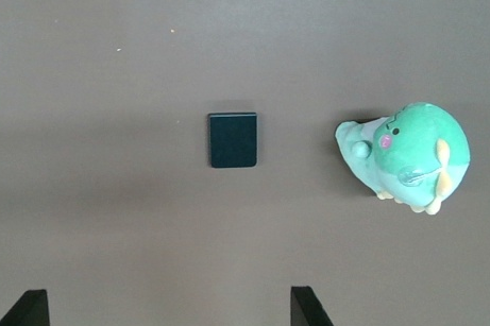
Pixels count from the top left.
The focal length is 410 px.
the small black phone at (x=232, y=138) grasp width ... 75 millimeters.
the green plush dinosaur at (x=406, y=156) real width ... 156 millimeters.
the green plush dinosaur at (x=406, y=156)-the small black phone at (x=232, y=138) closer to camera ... The green plush dinosaur.
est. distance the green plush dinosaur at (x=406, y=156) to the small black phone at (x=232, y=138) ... 243 millimeters.
